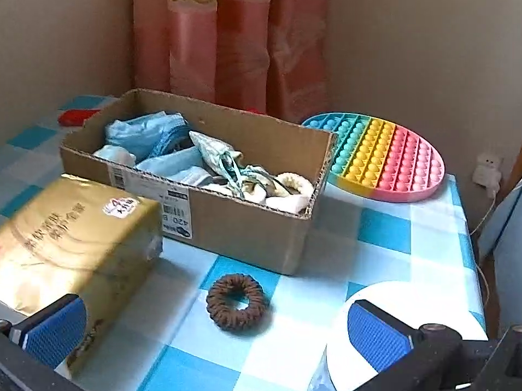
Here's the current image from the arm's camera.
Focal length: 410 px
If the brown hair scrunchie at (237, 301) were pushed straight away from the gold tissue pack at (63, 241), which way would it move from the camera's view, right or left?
Right
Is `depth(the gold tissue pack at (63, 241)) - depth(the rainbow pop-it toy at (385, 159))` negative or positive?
Negative
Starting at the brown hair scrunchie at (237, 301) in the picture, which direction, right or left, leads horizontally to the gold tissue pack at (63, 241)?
Left
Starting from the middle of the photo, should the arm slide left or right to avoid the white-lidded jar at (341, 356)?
Left
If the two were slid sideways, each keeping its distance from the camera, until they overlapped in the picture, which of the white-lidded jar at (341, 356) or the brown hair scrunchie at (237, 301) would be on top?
The white-lidded jar
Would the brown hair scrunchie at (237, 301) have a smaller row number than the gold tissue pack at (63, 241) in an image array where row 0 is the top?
No
